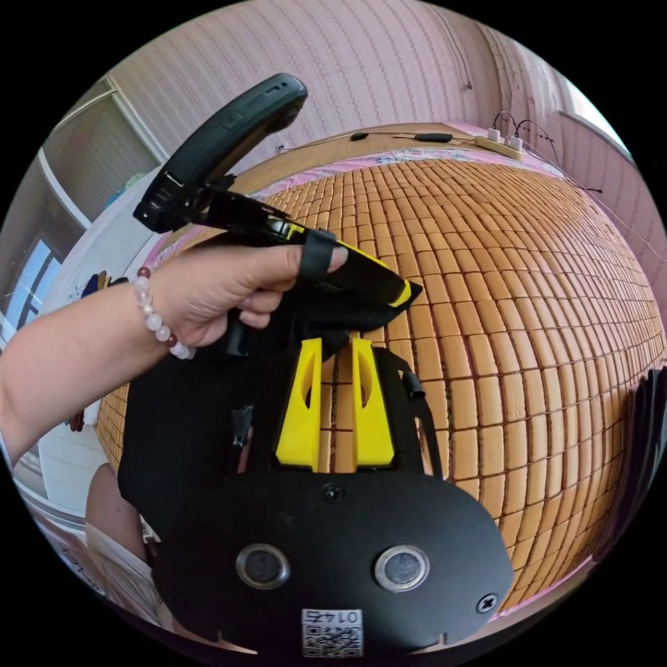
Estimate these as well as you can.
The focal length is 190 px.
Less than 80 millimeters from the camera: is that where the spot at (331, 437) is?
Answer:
Nope.
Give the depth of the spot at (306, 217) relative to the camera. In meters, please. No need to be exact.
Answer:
About 0.33 meters.
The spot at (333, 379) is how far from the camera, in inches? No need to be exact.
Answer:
About 7 inches.
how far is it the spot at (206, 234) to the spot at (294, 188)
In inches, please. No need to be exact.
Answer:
About 14 inches.
